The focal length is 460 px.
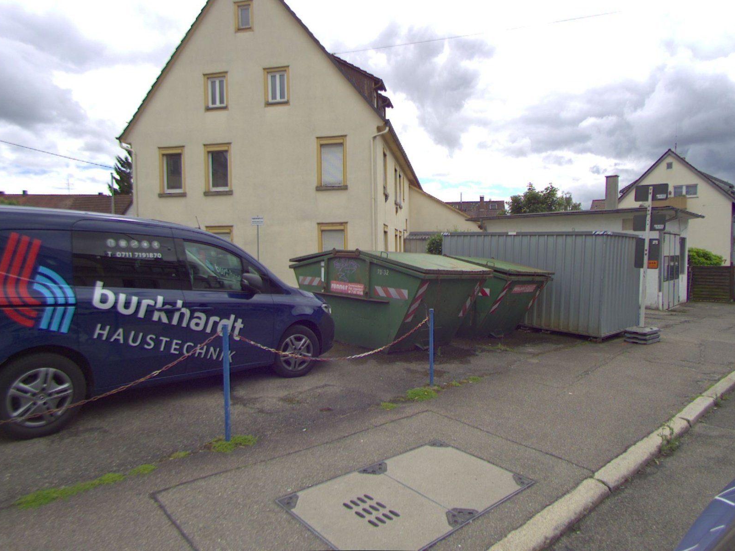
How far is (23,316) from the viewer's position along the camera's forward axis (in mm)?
3453

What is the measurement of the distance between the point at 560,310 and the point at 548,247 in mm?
1312

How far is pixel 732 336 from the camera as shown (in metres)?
10.5

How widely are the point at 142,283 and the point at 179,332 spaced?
1.87ft

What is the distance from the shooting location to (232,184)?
17599 mm

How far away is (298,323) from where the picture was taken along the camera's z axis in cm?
559

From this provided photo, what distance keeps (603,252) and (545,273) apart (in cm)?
178

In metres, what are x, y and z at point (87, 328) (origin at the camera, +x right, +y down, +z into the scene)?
(-2.31, 0.42, 3.76)

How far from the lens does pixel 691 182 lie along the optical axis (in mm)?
45564

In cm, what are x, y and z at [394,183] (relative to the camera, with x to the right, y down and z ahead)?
(124, -410, 2116)

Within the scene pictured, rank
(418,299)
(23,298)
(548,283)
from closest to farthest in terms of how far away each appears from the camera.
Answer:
(23,298) → (418,299) → (548,283)

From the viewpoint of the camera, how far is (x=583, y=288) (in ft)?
30.6

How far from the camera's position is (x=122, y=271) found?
15.5ft

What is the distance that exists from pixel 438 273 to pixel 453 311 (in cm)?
121

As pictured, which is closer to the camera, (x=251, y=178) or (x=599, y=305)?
(x=599, y=305)

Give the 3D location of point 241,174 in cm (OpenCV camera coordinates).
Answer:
(-486, -375, 1751)

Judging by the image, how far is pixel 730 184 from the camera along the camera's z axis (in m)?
48.2

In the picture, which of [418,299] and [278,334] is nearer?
[278,334]

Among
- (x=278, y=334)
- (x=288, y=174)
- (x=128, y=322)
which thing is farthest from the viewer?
(x=288, y=174)

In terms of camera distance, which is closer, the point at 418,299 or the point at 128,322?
the point at 128,322

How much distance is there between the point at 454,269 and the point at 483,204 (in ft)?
227

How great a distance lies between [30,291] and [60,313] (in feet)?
0.87

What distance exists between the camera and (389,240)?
1951 cm
